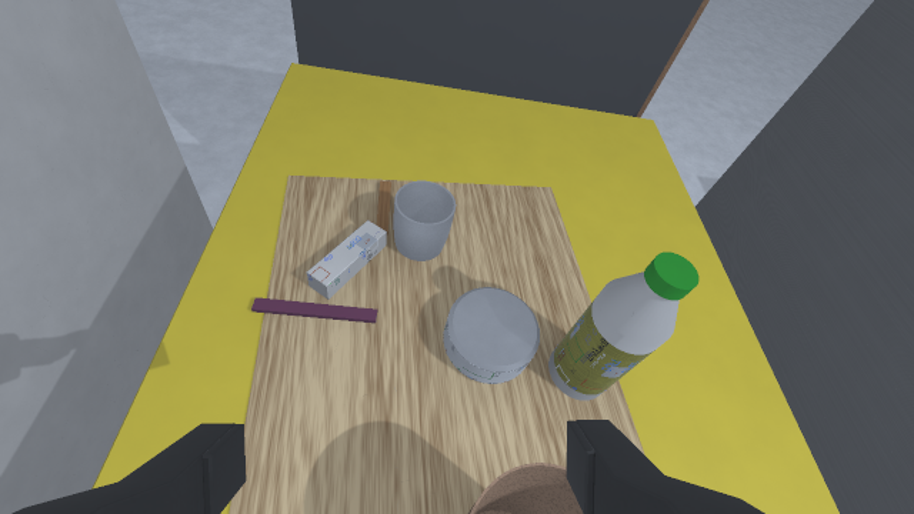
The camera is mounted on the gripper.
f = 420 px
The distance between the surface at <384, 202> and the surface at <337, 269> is 118 millimetres.
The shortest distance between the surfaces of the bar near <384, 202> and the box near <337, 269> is 7 millimetres.
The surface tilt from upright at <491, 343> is 90°.
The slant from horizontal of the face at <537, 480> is 86°.
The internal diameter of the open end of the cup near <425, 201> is 56 millimetres.
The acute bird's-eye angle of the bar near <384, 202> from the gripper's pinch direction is 88°.
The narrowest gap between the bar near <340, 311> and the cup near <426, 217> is 70 millimetres.
